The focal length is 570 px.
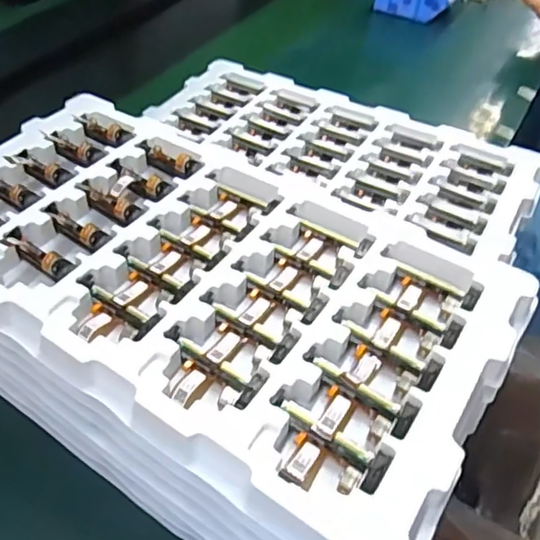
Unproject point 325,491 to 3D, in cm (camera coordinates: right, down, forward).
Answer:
(2.6, 11.4, 30.8)

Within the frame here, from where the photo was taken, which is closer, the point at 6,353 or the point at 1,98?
the point at 6,353

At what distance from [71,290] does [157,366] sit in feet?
0.277

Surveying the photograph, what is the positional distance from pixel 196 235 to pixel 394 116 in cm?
39.7

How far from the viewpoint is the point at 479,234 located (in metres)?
0.604

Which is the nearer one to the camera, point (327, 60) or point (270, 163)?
point (270, 163)

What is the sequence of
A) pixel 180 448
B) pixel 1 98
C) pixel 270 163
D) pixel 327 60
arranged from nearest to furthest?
pixel 180 448, pixel 270 163, pixel 1 98, pixel 327 60

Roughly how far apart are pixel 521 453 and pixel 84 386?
3.118ft

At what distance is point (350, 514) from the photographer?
0.299 meters

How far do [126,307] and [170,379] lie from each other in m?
0.068

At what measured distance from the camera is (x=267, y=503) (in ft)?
0.979

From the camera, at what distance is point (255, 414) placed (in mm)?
325

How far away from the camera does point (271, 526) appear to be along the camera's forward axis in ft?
0.994

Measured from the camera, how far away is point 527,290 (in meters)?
0.422

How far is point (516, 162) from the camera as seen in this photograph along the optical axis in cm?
69.3

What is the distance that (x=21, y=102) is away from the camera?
31.75 inches

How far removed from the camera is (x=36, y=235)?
41.9cm

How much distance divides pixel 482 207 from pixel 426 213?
0.062m

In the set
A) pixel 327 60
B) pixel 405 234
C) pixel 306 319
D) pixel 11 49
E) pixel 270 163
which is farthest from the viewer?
pixel 327 60

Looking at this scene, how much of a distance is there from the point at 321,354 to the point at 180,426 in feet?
0.346

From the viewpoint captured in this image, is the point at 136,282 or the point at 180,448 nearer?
the point at 180,448

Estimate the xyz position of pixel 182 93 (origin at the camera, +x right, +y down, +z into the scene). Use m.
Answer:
(-0.116, -0.229, 0.730)

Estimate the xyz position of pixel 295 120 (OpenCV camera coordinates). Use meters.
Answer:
(0.027, -0.185, 0.720)
